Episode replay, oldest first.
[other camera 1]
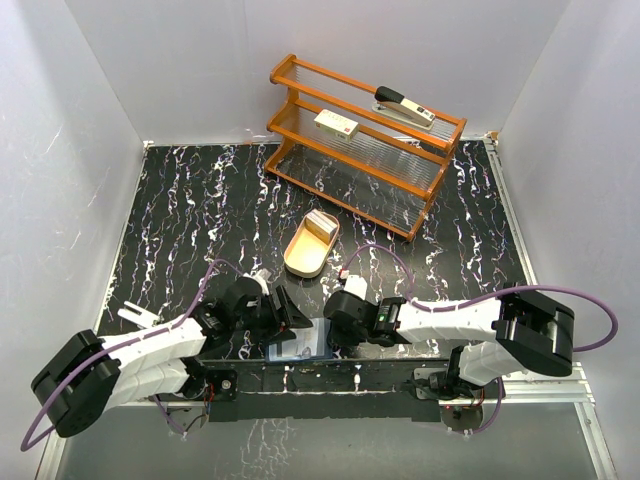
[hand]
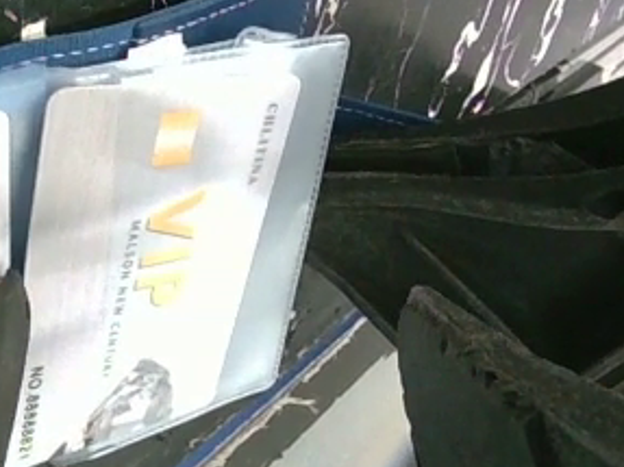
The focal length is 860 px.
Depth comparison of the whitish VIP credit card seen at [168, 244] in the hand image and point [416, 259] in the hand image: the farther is point [416, 259] in the hand image.
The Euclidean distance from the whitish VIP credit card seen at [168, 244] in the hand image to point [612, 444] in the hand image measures 10.2 centimeters.
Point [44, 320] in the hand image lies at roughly 15.6 centimeters from the camera.
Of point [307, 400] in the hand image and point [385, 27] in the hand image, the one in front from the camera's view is point [385, 27] in the hand image.
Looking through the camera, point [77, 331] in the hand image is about 16.3 centimeters away.
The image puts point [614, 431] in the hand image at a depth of 8.7 centimeters.
